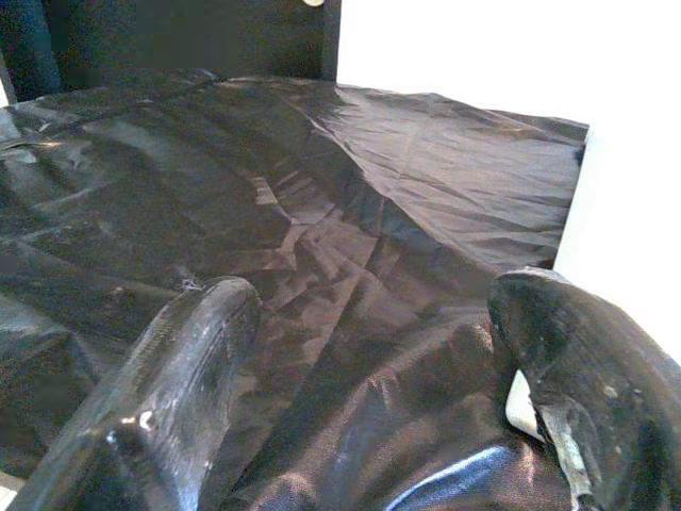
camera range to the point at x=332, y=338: 19 centimetres.
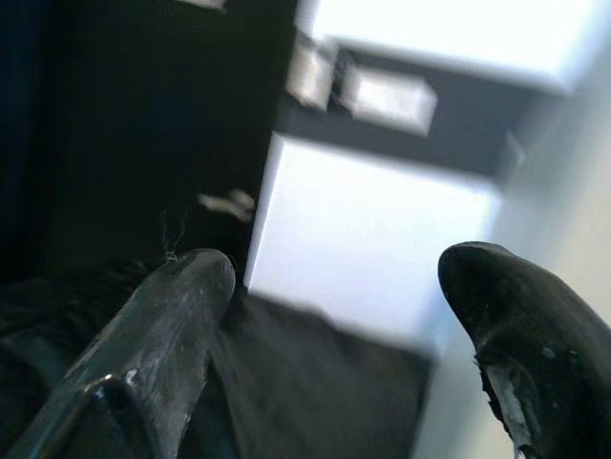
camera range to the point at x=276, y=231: 81 centimetres.
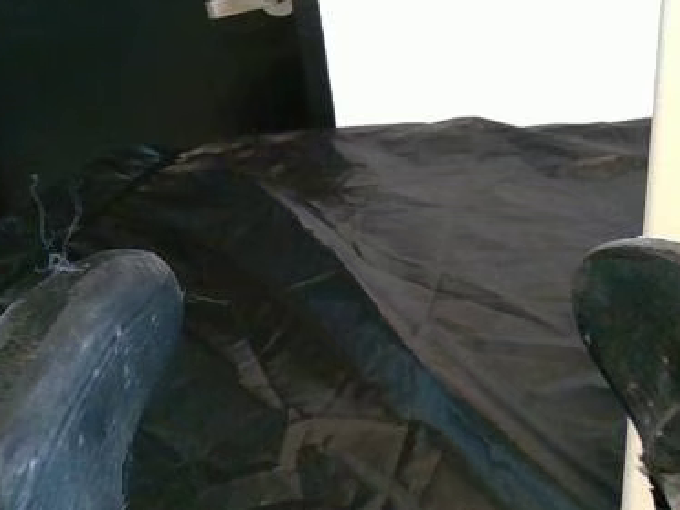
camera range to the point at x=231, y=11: 89 centimetres.
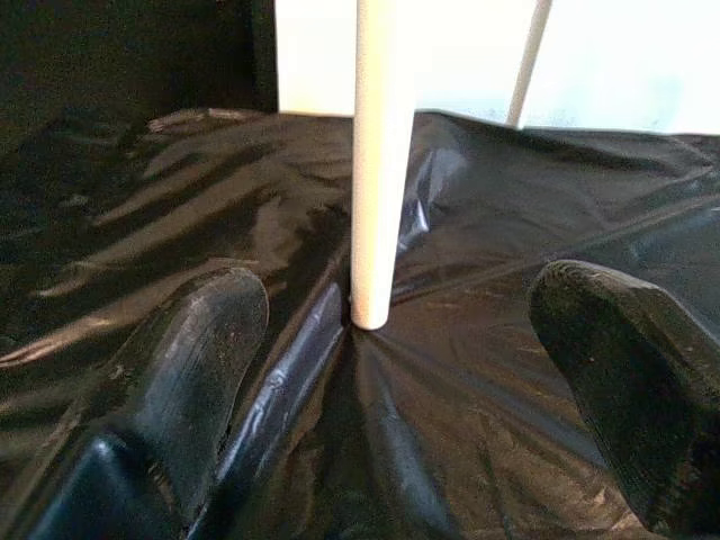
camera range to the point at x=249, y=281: 9 centimetres.
